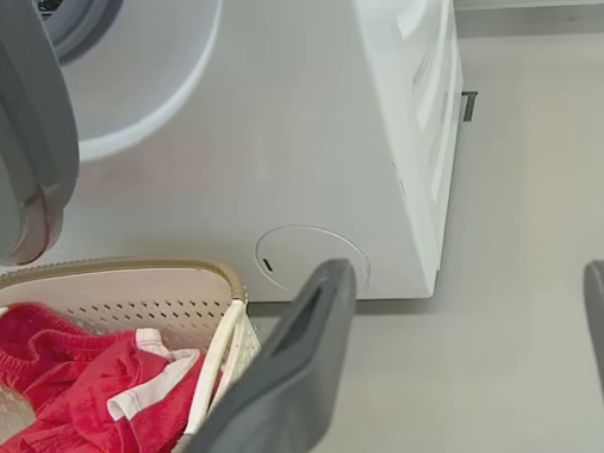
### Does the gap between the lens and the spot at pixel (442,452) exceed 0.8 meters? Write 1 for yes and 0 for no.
0

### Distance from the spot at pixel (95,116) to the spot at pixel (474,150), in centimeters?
I'd say 45.9 centimeters.

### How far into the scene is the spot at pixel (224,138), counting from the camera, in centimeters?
It's roughly 47.4 centimeters from the lens.

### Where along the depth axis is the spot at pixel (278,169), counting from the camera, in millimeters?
The spot at pixel (278,169) sits about 485 millimeters away.

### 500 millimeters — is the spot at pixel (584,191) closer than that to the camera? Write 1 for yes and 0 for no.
0

